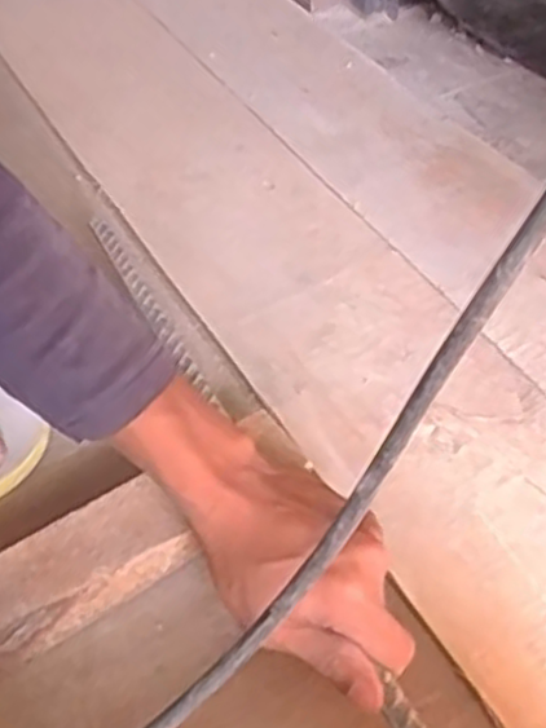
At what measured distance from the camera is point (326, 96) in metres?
0.79

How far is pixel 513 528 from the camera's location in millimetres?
497

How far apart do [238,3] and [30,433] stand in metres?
0.58

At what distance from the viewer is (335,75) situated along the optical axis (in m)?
0.81

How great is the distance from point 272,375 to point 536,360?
17.1cm

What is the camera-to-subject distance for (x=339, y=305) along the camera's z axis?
0.62 meters

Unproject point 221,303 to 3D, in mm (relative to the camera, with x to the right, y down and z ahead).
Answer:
(-35, -43, 632)

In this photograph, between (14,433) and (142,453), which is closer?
(142,453)

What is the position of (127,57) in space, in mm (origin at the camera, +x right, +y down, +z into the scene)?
(-142, -300, 869)

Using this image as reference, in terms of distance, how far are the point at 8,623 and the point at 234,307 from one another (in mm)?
265

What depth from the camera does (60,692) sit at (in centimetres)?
45.8

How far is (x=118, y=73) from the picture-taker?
33.54 inches

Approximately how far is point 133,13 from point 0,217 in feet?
2.02

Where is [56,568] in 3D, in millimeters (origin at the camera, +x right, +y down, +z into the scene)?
(-107, 101, 461)

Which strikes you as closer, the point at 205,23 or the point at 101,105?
the point at 101,105

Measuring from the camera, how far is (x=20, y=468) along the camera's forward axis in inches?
21.32

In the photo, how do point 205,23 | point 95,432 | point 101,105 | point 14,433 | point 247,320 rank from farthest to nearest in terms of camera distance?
1. point 205,23
2. point 101,105
3. point 247,320
4. point 14,433
5. point 95,432

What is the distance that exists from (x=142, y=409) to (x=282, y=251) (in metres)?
0.28

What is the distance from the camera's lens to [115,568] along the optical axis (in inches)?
18.28

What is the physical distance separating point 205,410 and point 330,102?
439mm

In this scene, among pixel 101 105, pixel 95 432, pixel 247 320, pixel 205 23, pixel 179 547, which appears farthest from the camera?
pixel 205 23

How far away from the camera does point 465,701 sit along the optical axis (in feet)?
1.47

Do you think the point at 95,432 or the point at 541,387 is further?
the point at 541,387
